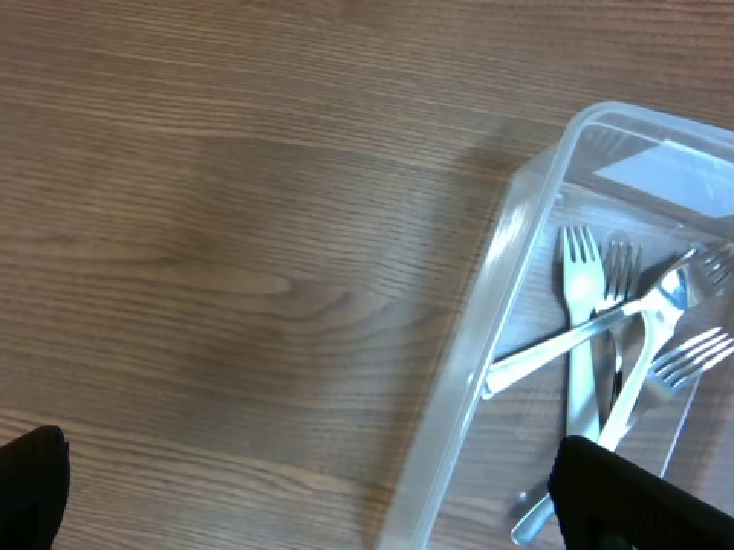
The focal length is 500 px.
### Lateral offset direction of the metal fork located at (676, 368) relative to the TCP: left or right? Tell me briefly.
Right, as far as I can tell.

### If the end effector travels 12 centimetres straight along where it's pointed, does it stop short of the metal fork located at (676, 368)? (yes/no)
yes

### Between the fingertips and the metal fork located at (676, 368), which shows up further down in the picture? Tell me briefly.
The fingertips are further down in the picture.

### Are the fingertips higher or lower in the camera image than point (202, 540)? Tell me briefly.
In the camera image, the fingertips appear higher than point (202, 540).

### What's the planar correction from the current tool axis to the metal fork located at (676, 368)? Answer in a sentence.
The gripper should go 23.8 centimetres right and 12.5 centimetres down.

